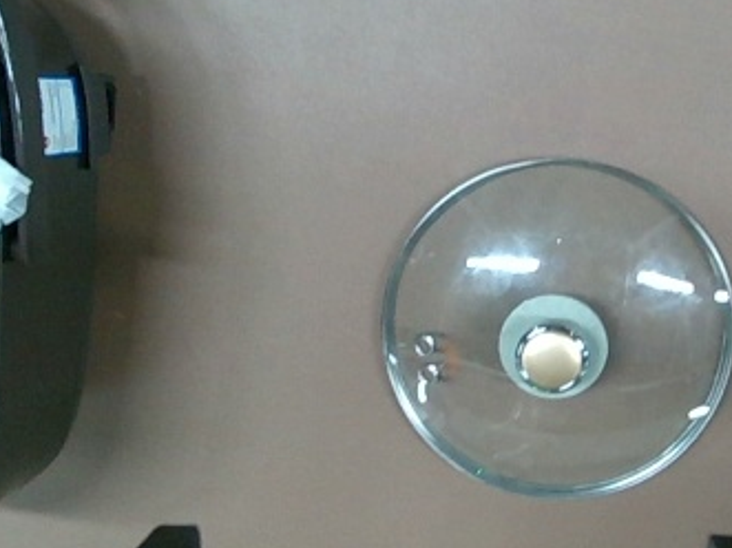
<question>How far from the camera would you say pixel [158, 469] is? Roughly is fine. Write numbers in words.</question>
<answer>sixty-seven centimetres</answer>
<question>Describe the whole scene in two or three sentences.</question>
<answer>A round, clear glass lid with a metal rim and a central knob lies on a plain brownish surface, with bright light reflecting off it. At the left edge is part of a large dark object with rounded corners, a small white and blue label and something white on it. Dark tips, probably the gripper's, just show along the bottom edge.</answer>
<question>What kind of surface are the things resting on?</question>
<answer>A plain brownish-tan surface</answer>
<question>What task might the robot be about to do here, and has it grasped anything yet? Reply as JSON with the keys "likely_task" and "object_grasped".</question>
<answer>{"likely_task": "picking up or moving the glass lid", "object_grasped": false}</answer>
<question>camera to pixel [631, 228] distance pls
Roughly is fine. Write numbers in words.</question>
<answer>fifty-five centimetres</answer>
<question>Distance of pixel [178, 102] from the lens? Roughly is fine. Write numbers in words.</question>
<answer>sixty-one centimetres</answer>
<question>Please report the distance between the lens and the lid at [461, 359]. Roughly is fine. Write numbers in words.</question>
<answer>sixty centimetres</answer>
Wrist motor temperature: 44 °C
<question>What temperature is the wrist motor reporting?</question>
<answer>44 °C</answer>
